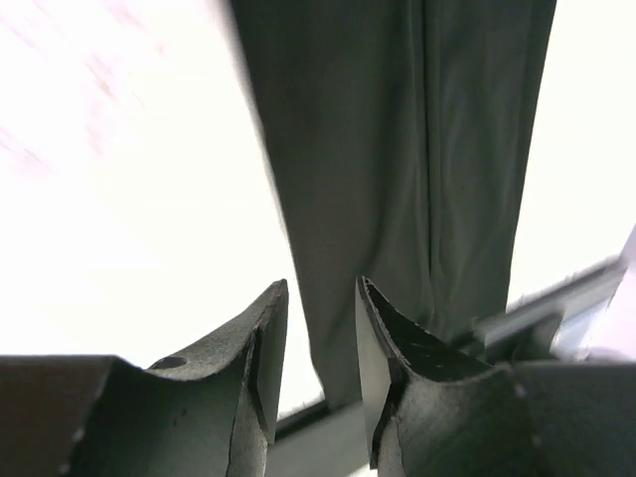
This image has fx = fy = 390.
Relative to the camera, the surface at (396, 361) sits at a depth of 76 mm.
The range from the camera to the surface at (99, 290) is 186 mm.
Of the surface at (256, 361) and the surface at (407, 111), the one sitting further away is the surface at (407, 111).
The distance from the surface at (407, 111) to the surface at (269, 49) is 97 mm.
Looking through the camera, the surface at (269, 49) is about 178 mm away.
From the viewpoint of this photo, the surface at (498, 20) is 245 mm away.
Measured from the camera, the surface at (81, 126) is 153 mm away.
